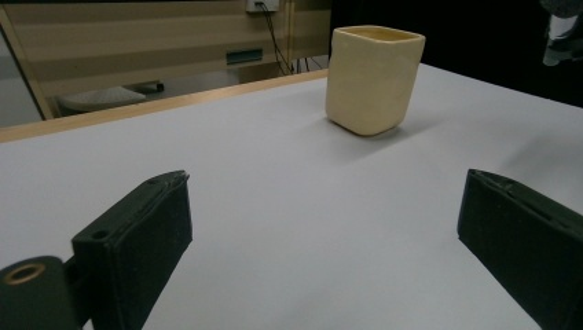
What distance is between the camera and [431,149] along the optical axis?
0.34m

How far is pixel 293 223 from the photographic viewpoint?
0.23m

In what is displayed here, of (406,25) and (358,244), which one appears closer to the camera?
(358,244)

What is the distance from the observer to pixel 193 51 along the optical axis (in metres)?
1.40

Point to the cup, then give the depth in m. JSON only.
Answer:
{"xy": [371, 77], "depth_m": 0.312}

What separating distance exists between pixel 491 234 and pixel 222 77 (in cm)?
243.0

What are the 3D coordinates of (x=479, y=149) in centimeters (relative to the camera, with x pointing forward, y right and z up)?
(34.7, 21.9, 1.9)

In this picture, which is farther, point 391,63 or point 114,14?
point 114,14

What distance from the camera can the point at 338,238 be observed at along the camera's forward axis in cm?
22.2

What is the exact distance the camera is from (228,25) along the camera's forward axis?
1427 mm

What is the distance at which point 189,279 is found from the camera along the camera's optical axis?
187mm

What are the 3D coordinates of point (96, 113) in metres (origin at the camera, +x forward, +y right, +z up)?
(0.429, -0.283, 0.075)

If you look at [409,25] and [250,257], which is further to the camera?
[409,25]

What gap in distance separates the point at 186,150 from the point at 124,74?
3.927 feet

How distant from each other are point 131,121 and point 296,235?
0.880 feet

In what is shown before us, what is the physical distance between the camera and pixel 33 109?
111.4cm

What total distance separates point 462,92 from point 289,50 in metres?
1.30

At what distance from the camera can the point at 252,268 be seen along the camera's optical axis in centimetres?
19.7
